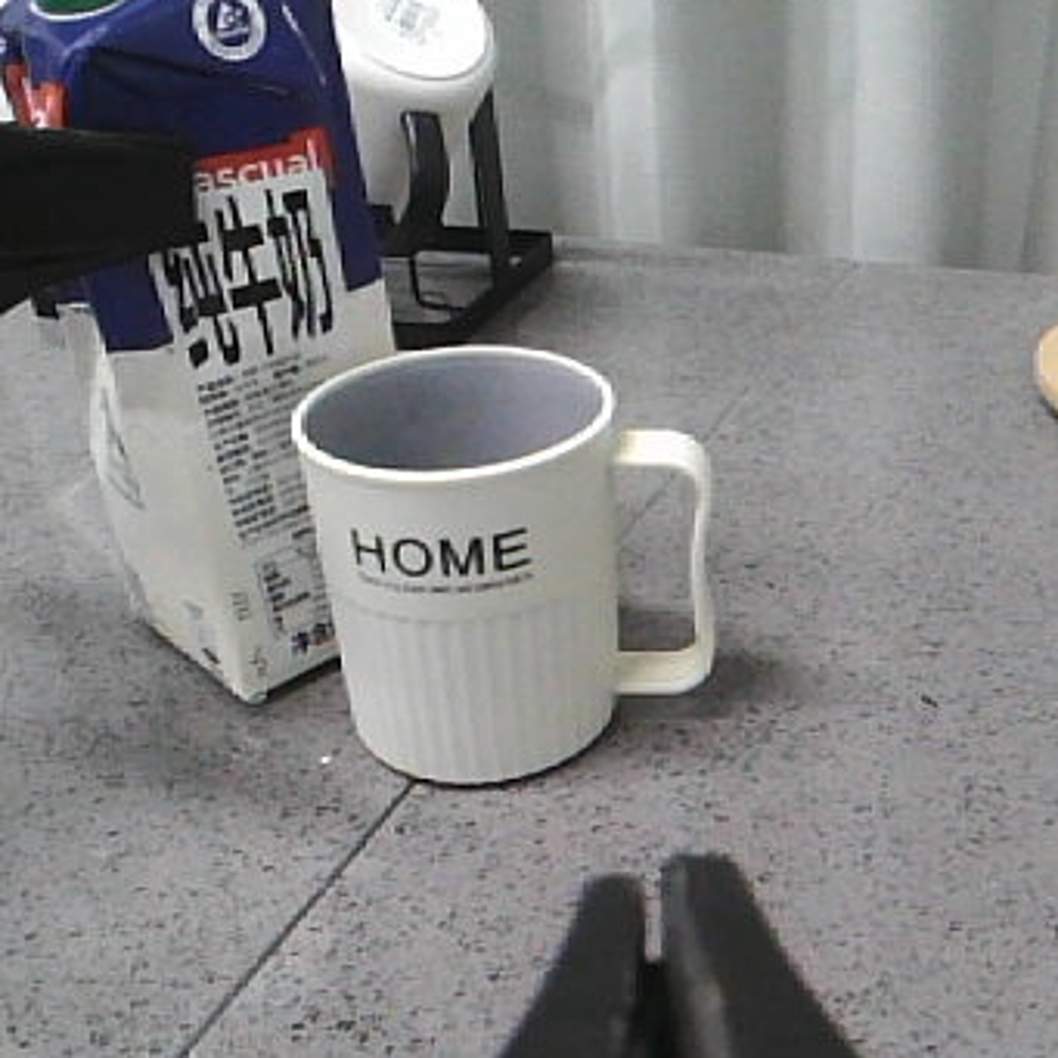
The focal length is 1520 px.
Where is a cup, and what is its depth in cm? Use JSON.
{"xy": [463, 597], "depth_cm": 37.8}
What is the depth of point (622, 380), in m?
0.64
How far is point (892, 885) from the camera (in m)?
0.38
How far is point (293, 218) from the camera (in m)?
0.40
